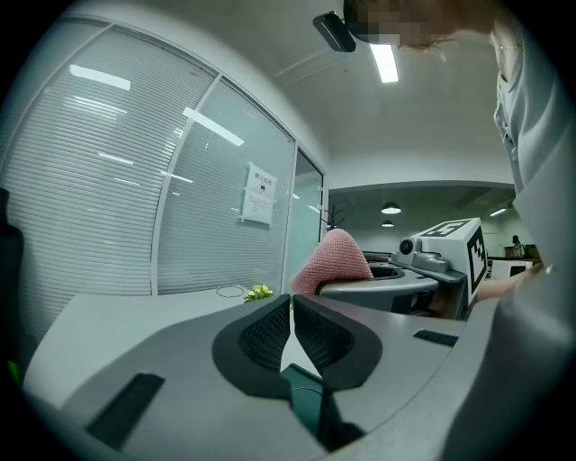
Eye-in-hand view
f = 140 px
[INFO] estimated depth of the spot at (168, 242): 0.585 m
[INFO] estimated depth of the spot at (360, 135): 2.006 m
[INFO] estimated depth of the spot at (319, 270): 0.104 m
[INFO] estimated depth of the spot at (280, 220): 1.283 m
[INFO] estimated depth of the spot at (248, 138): 0.942 m
